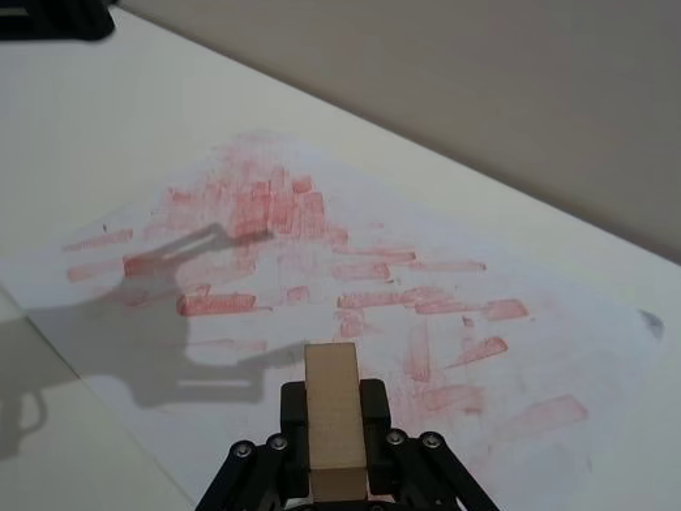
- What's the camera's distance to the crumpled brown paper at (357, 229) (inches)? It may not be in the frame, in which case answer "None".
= None
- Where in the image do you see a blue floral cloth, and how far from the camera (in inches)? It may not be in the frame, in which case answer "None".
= None
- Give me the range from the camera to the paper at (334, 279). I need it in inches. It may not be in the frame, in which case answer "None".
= 10.9
